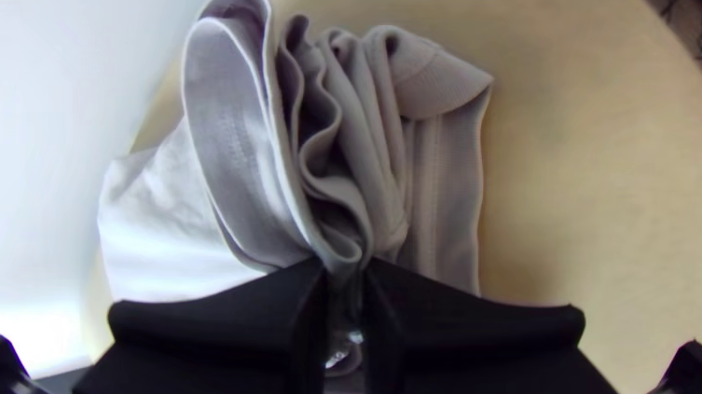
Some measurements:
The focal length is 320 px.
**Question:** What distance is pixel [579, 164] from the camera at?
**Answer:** 9 centimetres

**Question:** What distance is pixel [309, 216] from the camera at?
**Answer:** 9 centimetres

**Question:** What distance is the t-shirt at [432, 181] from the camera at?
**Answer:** 10 centimetres

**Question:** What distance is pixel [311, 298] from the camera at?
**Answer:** 7 centimetres

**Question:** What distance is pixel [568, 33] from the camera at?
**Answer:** 9 centimetres

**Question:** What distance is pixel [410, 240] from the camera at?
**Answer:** 11 centimetres

